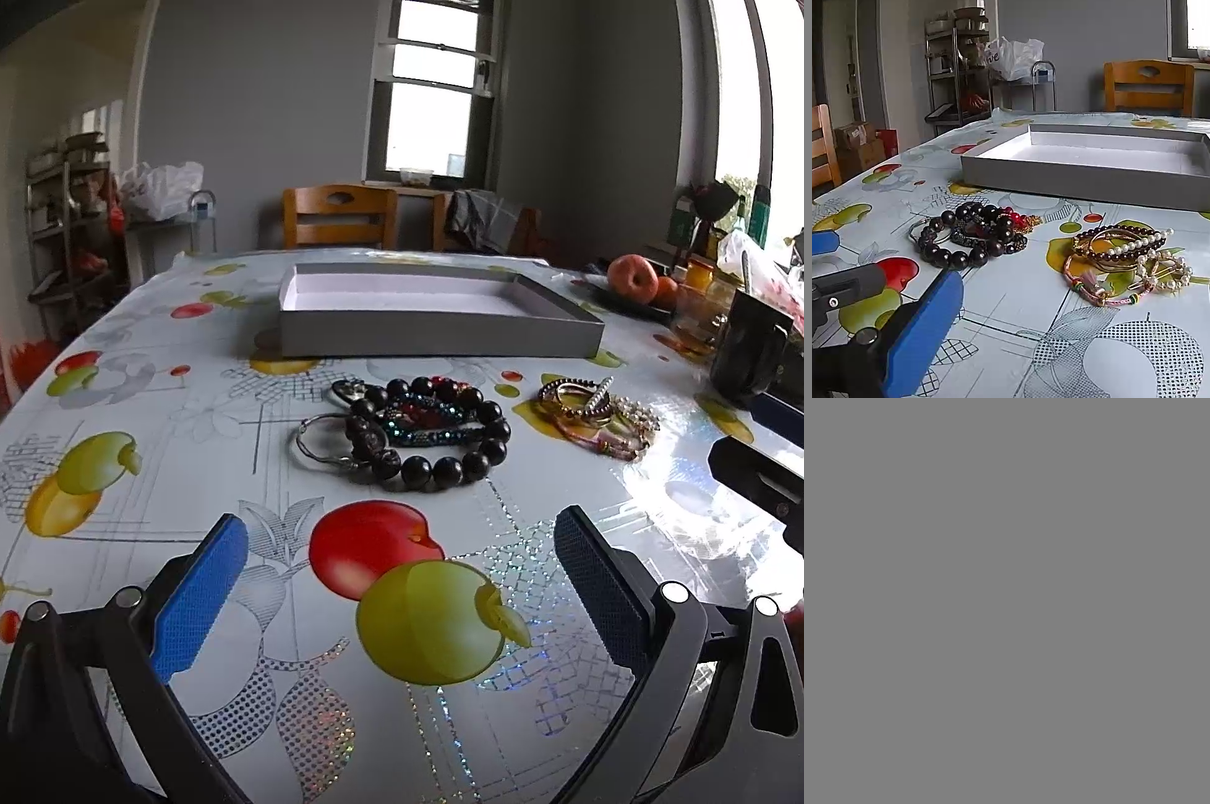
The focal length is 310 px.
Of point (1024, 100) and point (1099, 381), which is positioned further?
point (1024, 100)

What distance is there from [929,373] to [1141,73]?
144.5 cm

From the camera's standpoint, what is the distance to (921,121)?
2.721 metres

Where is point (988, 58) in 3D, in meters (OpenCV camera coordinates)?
(-0.135, -0.670, 1.391)

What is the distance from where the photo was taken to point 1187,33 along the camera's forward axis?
46.09 inches

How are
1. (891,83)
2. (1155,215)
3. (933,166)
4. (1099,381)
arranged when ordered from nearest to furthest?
(1099,381), (1155,215), (933,166), (891,83)

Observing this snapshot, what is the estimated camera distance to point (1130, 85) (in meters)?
1.296

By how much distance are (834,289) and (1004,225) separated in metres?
0.152

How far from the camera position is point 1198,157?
38.6cm

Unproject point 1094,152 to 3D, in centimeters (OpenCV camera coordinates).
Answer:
(12.8, -7.2, 45.7)

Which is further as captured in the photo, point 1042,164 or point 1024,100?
point 1024,100

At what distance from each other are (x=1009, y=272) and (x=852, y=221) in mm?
226

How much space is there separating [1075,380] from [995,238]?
5.49 inches

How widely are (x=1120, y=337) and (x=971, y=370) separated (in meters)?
0.084

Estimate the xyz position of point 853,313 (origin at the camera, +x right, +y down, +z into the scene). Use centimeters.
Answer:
(-12.1, 8.2, 19.6)

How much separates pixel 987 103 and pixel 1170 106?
194.5 centimetres

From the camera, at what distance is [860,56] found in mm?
2307

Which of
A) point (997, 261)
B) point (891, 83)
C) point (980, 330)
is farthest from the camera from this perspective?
point (891, 83)

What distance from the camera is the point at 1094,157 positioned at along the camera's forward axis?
1.425 feet

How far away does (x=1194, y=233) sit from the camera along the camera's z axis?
23.0cm

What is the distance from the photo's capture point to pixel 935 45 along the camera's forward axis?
8.364 feet

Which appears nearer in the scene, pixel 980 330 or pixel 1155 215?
pixel 980 330

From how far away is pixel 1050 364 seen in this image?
0.145 meters
